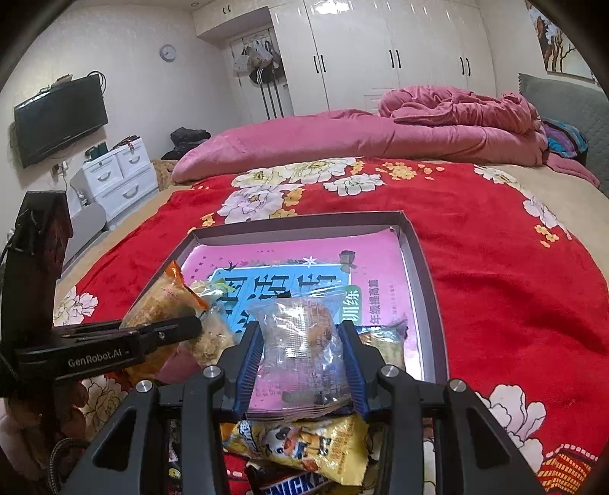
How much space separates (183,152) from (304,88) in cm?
144.9

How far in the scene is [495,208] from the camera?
0.25 metres

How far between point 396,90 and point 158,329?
3.534 ft

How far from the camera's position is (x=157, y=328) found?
0.13 meters

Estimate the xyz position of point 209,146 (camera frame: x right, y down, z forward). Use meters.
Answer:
(-0.328, -0.429, 0.710)

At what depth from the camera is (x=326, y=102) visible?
6.760ft

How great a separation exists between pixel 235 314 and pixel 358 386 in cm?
17.3

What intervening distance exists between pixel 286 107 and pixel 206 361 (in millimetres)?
3392

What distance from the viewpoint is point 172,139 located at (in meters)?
1.81

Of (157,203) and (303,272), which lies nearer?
(303,272)

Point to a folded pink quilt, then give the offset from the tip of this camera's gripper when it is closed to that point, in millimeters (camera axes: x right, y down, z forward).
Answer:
(381,137), offset (209, -378, 398)

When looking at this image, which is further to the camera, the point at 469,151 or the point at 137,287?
the point at 469,151

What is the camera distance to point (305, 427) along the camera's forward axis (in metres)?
0.10

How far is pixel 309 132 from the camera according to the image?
596mm

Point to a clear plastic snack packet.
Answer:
(301, 347)

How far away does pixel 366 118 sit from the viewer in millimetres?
610

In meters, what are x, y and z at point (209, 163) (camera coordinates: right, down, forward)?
(-0.305, -0.339, 0.673)

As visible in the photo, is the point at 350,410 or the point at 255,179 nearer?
the point at 350,410

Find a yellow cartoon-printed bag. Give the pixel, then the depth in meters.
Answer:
(305, 446), 0.091 meters

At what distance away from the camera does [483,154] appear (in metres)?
0.48
